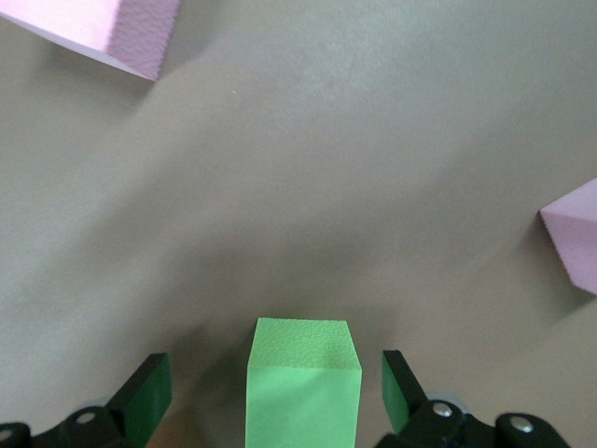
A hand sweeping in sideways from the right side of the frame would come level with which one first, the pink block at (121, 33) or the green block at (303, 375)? the green block
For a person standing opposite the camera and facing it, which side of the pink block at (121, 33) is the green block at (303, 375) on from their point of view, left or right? left
